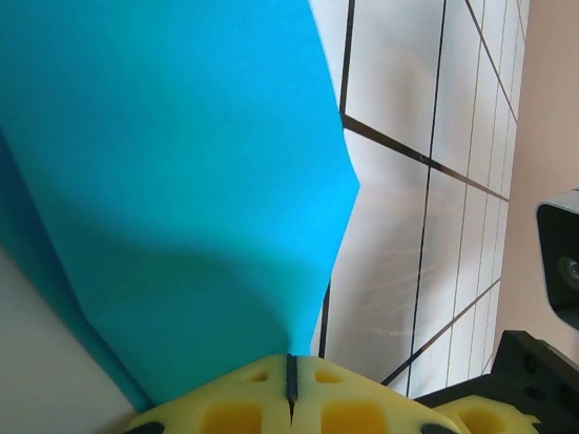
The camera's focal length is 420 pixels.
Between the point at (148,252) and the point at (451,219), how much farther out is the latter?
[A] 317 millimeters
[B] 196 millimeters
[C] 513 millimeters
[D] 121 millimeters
[B]
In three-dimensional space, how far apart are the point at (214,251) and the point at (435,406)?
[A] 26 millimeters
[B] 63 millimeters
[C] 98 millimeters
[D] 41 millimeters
[C]
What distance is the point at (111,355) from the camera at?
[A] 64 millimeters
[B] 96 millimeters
[A]
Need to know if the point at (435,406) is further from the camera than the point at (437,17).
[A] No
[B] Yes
[A]
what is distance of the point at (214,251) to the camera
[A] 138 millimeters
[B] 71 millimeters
[B]
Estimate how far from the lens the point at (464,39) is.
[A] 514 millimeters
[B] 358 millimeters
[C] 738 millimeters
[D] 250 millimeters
[D]
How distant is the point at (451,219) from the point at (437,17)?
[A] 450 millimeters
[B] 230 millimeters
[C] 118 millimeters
[C]
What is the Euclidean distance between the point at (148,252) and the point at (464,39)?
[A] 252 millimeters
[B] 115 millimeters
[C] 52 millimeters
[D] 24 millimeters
[A]
